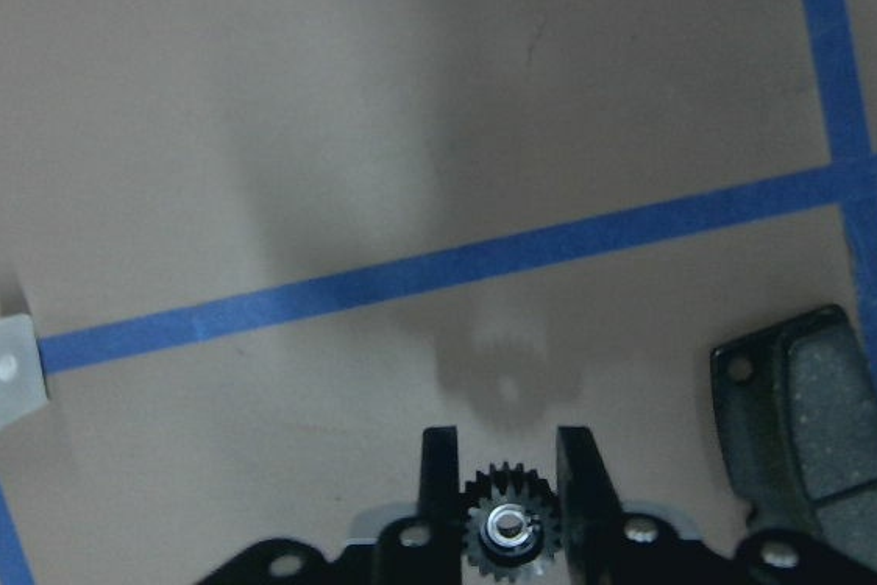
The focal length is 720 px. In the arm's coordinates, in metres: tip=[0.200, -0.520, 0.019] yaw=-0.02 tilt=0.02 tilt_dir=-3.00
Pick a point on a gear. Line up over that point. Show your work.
Gear: at (514, 529)
Spot straight below the gripper: (506, 472)
Offset right in the picture ≈ 0.001 m
Offset up in the picture ≈ -0.007 m
Picture right, in the arm's axes = (cos(yaw), sin(yaw)) = (cos(-0.02), sin(-0.02)) = (1.000, -0.020)
Picture up, in the arm's axes = (-sin(yaw), cos(yaw)) = (0.020, 1.000)
Move = offset right × picture right + offset up × picture up = 0.001 × (1.000, -0.020) + (-0.007) × (0.020, 1.000) = (0.001, -0.007) m
Goal = tip + move = (0.200, -0.520) + (0.001, -0.007) = (0.201, -0.527) m
Length of the move = √(0.001² + (-0.007)²) = 0.007 m
Already lined up (within 0.02 m)? 0.007 < 0.02, so yes
